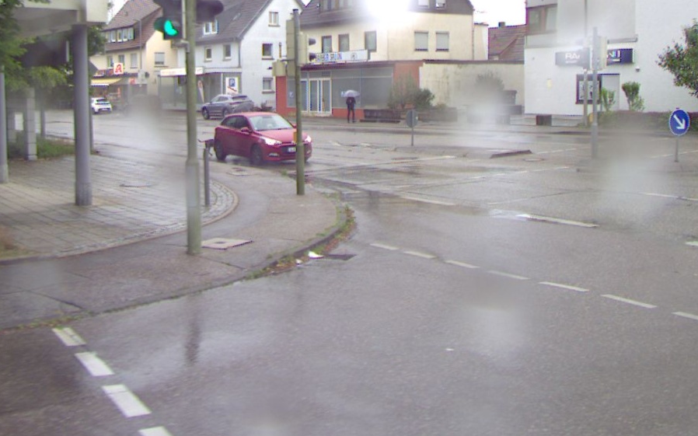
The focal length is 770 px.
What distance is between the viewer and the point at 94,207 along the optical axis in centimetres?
1192

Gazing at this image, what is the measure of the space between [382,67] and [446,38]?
813 centimetres

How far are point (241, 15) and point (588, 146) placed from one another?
45.8 m

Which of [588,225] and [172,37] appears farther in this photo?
[588,225]

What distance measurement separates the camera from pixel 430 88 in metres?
46.7

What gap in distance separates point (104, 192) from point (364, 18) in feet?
123

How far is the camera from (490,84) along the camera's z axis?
47278 mm

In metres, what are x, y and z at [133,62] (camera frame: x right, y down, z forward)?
(-21.61, -14.86, 73.89)

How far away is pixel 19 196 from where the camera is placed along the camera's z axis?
42.2 ft

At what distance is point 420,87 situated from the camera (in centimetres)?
4532

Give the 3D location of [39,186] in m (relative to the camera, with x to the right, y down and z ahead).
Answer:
(-6.01, -0.54, 14.32)

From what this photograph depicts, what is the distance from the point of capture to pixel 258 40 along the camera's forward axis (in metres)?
62.2

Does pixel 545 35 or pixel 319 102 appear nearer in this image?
pixel 545 35

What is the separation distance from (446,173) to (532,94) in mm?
23839

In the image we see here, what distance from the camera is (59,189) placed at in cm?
1394

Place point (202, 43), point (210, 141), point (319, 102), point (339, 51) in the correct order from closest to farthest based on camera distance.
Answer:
point (210, 141), point (339, 51), point (319, 102), point (202, 43)

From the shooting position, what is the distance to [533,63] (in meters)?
39.7

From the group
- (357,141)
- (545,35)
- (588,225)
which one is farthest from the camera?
(545,35)

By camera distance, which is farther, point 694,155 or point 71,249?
point 694,155

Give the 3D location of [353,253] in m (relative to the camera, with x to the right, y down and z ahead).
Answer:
(0.03, 0.41, 9.39)

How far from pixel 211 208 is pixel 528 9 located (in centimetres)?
3562

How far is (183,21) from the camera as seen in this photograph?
8074mm

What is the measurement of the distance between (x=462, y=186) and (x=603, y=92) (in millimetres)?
23822
